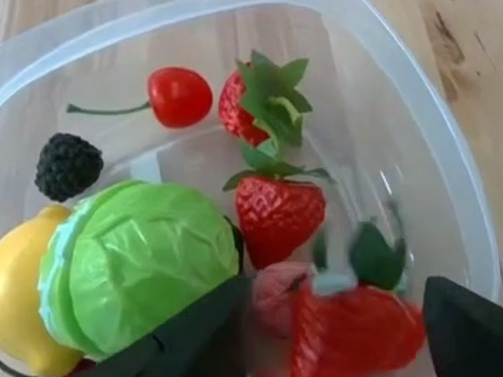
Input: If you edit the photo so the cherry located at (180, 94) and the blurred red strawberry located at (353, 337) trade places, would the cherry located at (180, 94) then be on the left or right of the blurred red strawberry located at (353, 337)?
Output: right
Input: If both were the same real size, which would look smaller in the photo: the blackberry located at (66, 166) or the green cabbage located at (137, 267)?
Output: the blackberry
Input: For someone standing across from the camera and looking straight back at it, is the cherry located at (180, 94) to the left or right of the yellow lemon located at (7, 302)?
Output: left
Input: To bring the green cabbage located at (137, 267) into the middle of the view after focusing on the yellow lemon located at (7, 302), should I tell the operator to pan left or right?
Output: right
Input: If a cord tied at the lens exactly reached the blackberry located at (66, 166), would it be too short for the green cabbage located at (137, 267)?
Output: no
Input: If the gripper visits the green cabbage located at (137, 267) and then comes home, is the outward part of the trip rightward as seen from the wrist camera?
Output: no
